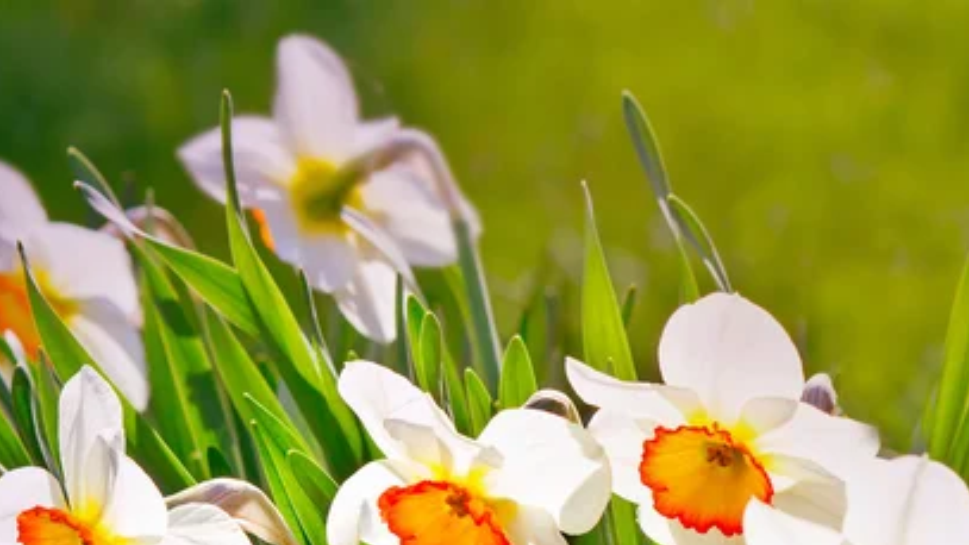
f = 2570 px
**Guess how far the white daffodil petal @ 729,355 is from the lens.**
54 cm

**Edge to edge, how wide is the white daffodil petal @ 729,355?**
3 cm

